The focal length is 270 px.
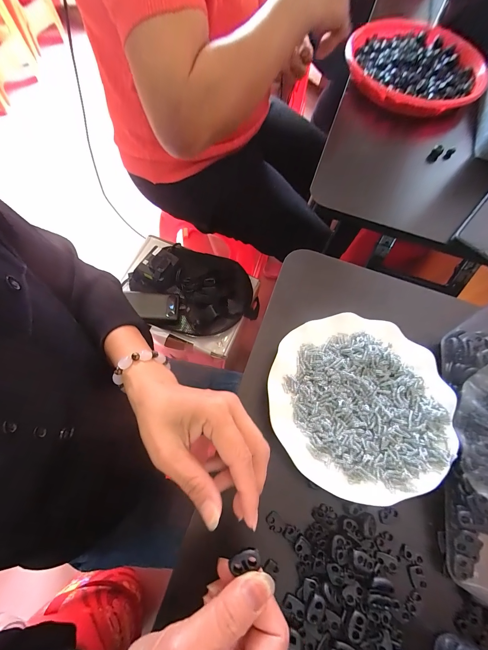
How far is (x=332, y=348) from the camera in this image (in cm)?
30.1

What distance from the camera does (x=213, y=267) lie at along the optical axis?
68.6cm

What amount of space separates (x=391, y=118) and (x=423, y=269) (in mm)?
272

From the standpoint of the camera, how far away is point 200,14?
1.261 ft

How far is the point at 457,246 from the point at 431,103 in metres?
0.268

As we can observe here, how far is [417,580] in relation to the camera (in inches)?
8.85

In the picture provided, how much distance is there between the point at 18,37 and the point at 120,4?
213.3 cm

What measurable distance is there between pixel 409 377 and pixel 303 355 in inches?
4.23

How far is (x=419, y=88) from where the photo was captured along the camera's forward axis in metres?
0.536

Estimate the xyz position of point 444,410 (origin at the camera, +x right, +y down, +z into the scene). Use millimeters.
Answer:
(195, 89, 274)

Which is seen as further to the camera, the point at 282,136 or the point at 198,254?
the point at 282,136

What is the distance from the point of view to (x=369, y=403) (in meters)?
0.275

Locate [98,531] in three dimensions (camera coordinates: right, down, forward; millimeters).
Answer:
(-193, 275, 304)

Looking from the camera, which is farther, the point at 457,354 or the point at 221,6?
the point at 221,6

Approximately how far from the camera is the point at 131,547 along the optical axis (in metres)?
0.322

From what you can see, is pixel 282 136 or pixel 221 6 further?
pixel 282 136

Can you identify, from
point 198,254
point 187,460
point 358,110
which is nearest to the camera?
point 187,460

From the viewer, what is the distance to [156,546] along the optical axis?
327 millimetres

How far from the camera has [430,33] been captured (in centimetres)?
61.9

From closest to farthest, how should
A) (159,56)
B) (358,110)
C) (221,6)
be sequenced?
(159,56) → (221,6) → (358,110)

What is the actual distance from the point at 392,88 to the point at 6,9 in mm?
2299

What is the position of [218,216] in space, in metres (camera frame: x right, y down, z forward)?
(-0.071, -0.256, 0.707)

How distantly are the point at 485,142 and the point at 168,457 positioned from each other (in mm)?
642
